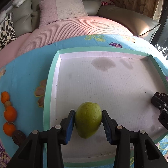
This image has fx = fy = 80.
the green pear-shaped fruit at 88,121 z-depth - 8.9 cm
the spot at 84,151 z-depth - 9.5 cm
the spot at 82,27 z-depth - 33.2 cm
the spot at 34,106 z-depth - 14.0 cm
